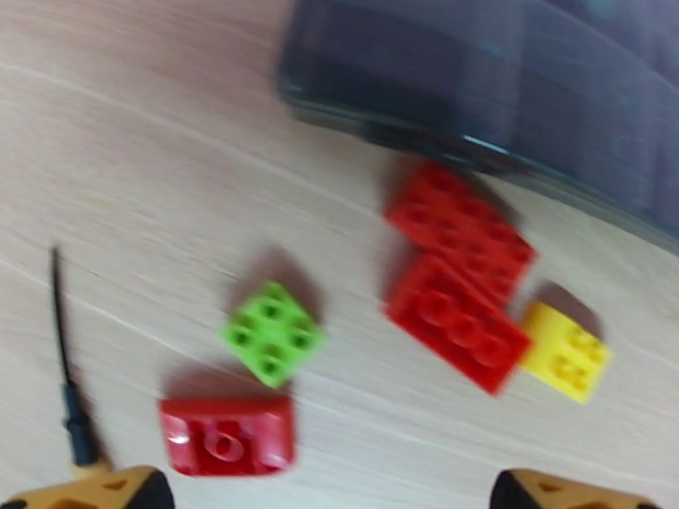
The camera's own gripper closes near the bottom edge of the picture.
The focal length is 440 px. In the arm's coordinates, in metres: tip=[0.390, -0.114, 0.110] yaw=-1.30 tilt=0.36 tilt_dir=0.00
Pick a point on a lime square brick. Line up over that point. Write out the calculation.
Lime square brick: at (271, 334)
Spot straight below the gripper: (307, 360)
Gap right in the image ≈ -0.015 m
Gap up in the image ≈ 0.017 m
Image right, in the arm's axes = (cos(yaw), sin(yaw)) = (cos(-1.30), sin(-1.30)) = (0.267, -0.964)
Image up, in the arm's axes = (-sin(yaw), cos(yaw)) = (0.964, 0.267)
Move = gap right × image right + gap up × image up = -0.015 × (0.267, -0.964) + 0.017 × (0.964, 0.267) = (0.012, 0.019) m
New position = tip + move = (0.390, -0.114) + (0.012, 0.019) = (0.402, -0.095) m
Distance to move = √(0.012² + 0.019²) = 0.022 m
Lined up already (within 0.02 m)? 0.022 ≥ 0.02, so no
